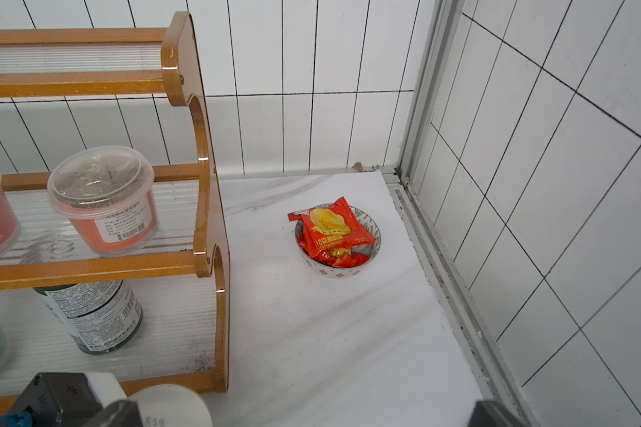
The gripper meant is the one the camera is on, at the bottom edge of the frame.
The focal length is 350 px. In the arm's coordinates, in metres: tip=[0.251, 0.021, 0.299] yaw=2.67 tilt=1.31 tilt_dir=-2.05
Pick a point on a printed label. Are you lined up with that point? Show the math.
Printed label: pixel (125, 225)
Going straight down, the gripper lands: below the image
Gap right in the image ≈ -0.150 m
Gap up in the image ≈ 0.174 m
Image right, in the arm's axes = (cos(yaw), sin(yaw)) = (cos(2.67), sin(2.67)) = (-0.891, 0.454)
Image up, in the arm's axes = (-sin(yaw), cos(yaw)) = (-0.454, -0.891)
Move = gap right · image right + gap up · image up = -0.150 · (-0.891, 0.454) + 0.174 · (-0.454, -0.891) = (0.055, -0.223) m
Goal = tip + move = (0.251, 0.021) + (0.055, -0.223) = (0.306, -0.202) m
Distance to move = √(0.055² + (-0.223)²) = 0.230 m
Lined up (within 0.02 m)? 0.230 ≥ 0.02, so no
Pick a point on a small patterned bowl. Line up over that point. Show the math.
Small patterned bowl: pixel (371, 248)
Going straight down, the gripper lands: below the image
Gap right in the image ≈ 0.094 m
Gap up in the image ≈ 0.296 m
Image right, in the arm's axes = (cos(yaw), sin(yaw)) = (cos(2.67), sin(2.67)) = (-0.891, 0.454)
Image up, in the arm's axes = (-sin(yaw), cos(yaw)) = (-0.454, -0.891)
Move = gap right · image right + gap up · image up = 0.094 · (-0.891, 0.454) + 0.296 · (-0.454, -0.891) = (-0.218, -0.221) m
Goal = tip + move = (0.251, 0.021) + (-0.218, -0.221) = (0.033, -0.200) m
Distance to move = √((-0.218)² + (-0.221)²) = 0.310 m
Lined up already (within 0.02 m)? 0.310 ≥ 0.02, so no
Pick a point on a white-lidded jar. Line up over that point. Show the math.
White-lidded jar: pixel (101, 184)
Going straight down, the gripper lands: below the image
Gap right in the image ≈ -0.165 m
Gap up in the image ≈ 0.184 m
Image right, in the arm's axes = (cos(yaw), sin(yaw)) = (cos(2.67), sin(2.67)) = (-0.891, 0.454)
Image up, in the arm's axes = (-sin(yaw), cos(yaw)) = (-0.454, -0.891)
Move = gap right · image right + gap up · image up = -0.165 · (-0.891, 0.454) + 0.184 · (-0.454, -0.891) = (0.063, -0.239) m
Goal = tip + move = (0.251, 0.021) + (0.063, -0.239) = (0.314, -0.218) m
Distance to move = √(0.063² + (-0.239)²) = 0.247 m
Lined up already (within 0.02 m)? 0.247 ≥ 0.02, so no
